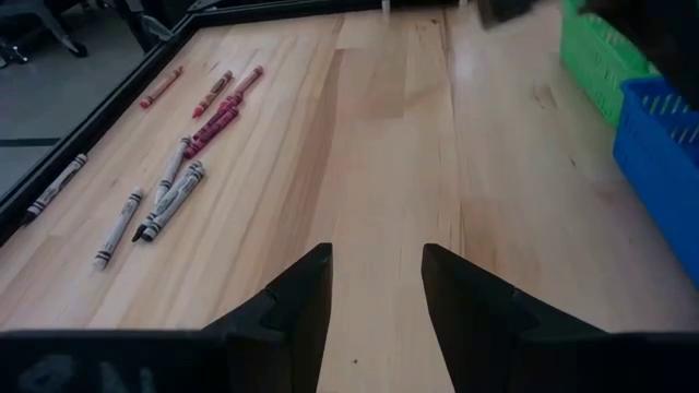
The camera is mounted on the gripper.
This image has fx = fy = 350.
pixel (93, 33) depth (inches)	115.8
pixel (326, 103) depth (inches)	14.8
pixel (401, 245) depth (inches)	9.7
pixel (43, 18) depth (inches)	101.5
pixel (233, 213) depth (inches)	11.4
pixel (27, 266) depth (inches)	11.1
